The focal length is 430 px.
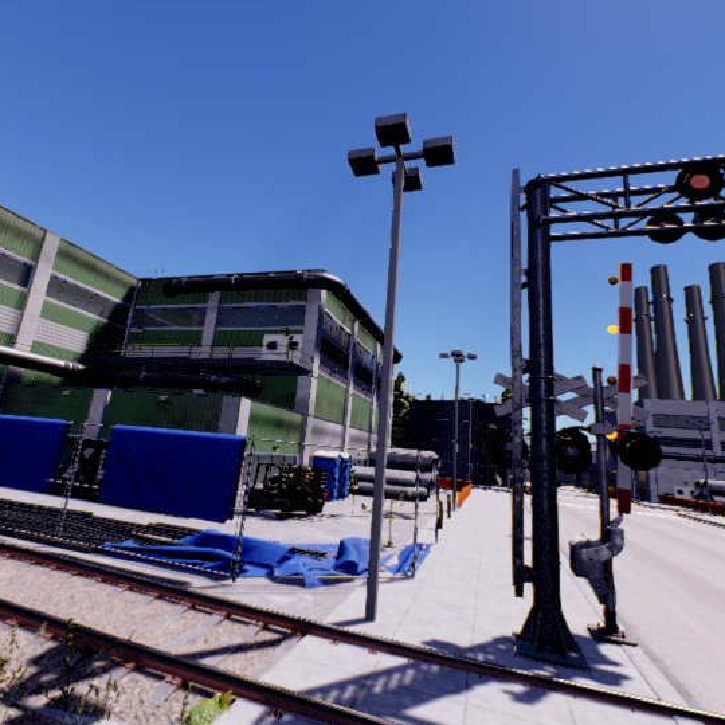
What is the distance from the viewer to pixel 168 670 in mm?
5488

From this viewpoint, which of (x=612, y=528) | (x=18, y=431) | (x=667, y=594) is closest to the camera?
(x=612, y=528)

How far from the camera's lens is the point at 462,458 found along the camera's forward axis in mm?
65091

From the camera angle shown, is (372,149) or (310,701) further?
(372,149)

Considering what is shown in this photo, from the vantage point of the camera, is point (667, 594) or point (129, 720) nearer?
point (129, 720)

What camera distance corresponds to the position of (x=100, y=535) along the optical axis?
11.8m

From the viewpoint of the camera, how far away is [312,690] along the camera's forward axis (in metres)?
5.51

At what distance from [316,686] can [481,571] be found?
8209mm

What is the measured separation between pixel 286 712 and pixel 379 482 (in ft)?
13.2

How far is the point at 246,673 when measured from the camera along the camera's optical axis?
19.4 ft

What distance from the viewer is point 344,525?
18.7 m

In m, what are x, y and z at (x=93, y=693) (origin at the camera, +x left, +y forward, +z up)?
(3.18, 5.05, -3.89)

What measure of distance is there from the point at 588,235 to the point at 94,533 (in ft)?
47.7

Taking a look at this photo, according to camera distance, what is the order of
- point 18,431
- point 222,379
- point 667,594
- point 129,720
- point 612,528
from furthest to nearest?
point 222,379, point 667,594, point 18,431, point 612,528, point 129,720

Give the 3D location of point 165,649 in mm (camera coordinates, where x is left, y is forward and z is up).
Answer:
(2845, 6204, -4112)

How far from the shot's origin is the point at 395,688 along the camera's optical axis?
582cm

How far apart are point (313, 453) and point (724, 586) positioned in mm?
20478

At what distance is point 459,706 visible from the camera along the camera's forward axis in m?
5.57

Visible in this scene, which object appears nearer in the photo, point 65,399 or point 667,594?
point 667,594

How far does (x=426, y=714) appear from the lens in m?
5.30

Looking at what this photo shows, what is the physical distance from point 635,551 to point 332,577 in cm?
1708

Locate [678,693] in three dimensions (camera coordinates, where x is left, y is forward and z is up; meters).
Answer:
(-4.81, 7.07, -5.05)

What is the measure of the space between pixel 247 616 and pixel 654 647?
7.97m
